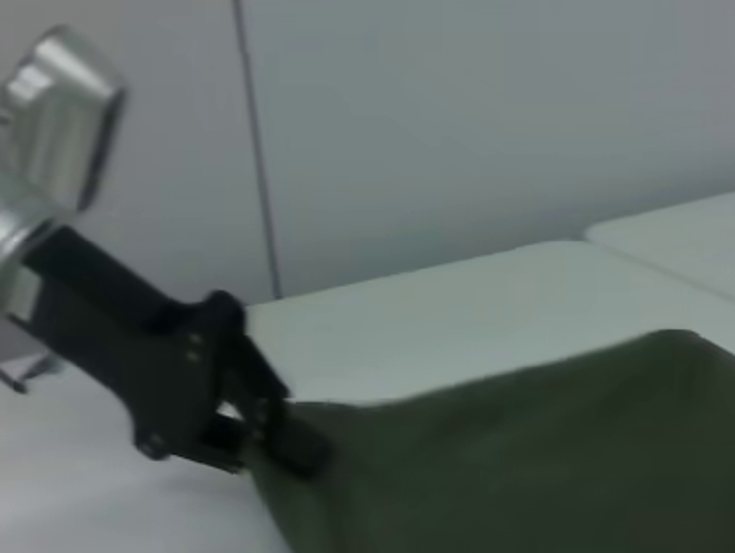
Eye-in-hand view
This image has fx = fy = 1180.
<question>Find the real distance, not the image one, between pixel (477, 228) and pixel (704, 322).
Options: 25.3 centimetres | 13.5 centimetres | 89.4 centimetres | 47.6 centimetres</question>
<answer>25.3 centimetres</answer>
<question>what depth is pixel (71, 504) at
Options: 26.0 centimetres | 54.1 centimetres | 235.1 centimetres | 112.8 centimetres</question>
<answer>54.1 centimetres</answer>
<question>the camera and pixel (142, 173) more than 30 centimetres apart?
Options: No | Yes</question>
<answer>Yes</answer>
<question>Is the separation between pixel (255, 55) and the camera under 200 centimetres?
Options: No | Yes</question>
<answer>Yes</answer>
<question>Check whether the distance from the camera to pixel (149, 171) is below 40 centimetres.
Options: Yes | No</question>
<answer>No</answer>
<question>Say the depth of pixel (424, 414).
Options: 55.4 centimetres | 37.1 centimetres</question>
<answer>55.4 centimetres</answer>
<question>Need to know the nearer one: pixel (477, 228) or pixel (704, 322).
Options: pixel (704, 322) | pixel (477, 228)</question>
<answer>pixel (704, 322)</answer>
<question>What is the Euclidean distance between pixel (424, 414) and pixel (255, 55)?
Options: 58.0 centimetres | 20.2 centimetres | 34.2 centimetres</question>
<answer>34.2 centimetres</answer>
